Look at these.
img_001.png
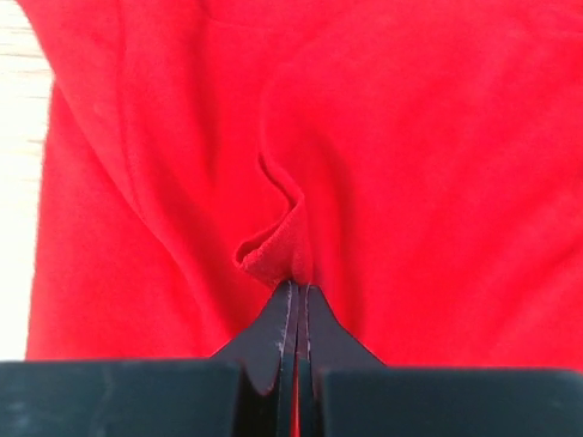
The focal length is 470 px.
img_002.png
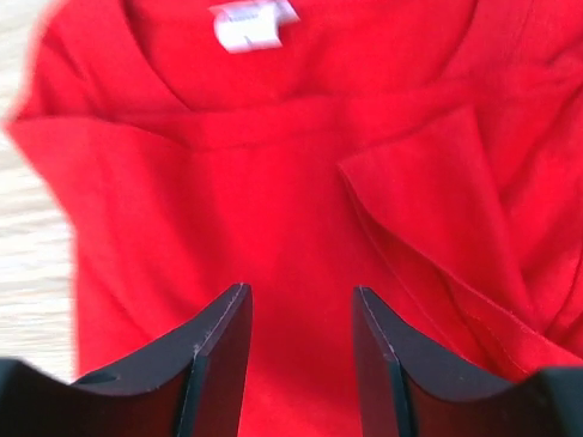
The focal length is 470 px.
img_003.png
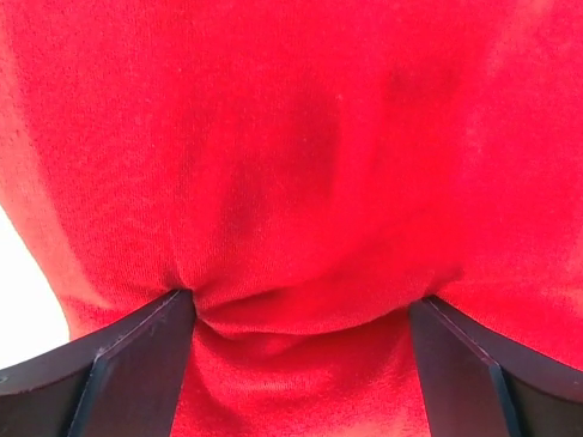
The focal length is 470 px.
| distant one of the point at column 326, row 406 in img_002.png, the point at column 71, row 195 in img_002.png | point at column 71, row 195 in img_002.png |
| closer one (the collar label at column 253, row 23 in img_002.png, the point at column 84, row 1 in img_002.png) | collar label at column 253, row 23 in img_002.png |
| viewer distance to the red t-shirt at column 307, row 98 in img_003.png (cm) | 11.4 |
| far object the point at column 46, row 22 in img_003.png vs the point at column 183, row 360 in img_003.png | point at column 183, row 360 in img_003.png |
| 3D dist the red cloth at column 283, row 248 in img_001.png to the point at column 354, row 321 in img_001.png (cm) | 4.8 |
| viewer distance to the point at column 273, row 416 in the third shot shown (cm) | 14.4 |
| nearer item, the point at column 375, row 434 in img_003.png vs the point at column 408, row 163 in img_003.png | point at column 408, row 163 in img_003.png |
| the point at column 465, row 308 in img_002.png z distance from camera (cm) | 16.9 |
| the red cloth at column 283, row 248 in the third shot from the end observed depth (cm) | 15.8 |
